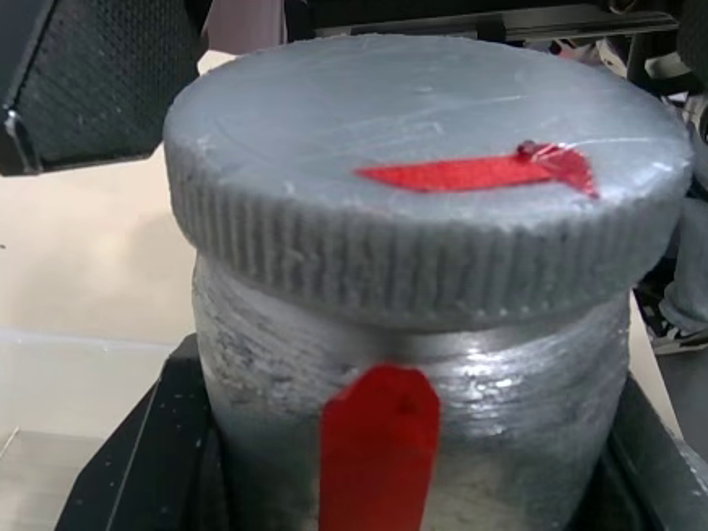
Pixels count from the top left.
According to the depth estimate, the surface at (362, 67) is 0.072 meters from the camera.
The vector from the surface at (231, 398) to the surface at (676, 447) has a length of 0.046 meters.
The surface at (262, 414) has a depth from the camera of 0.060 meters.
